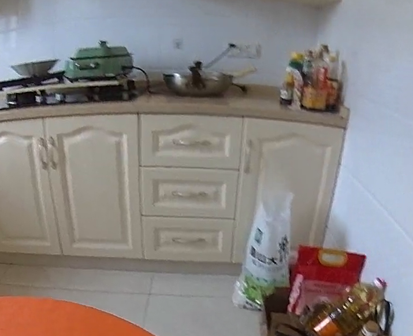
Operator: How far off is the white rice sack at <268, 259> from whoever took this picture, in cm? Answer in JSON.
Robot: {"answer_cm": 124.9}
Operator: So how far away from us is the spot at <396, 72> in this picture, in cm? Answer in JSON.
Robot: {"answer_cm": 98.5}
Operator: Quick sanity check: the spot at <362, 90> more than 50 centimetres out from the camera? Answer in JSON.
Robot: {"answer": true}
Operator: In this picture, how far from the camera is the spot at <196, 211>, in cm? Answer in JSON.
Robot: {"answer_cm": 148.3}
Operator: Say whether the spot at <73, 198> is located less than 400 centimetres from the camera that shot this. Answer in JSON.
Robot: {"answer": true}
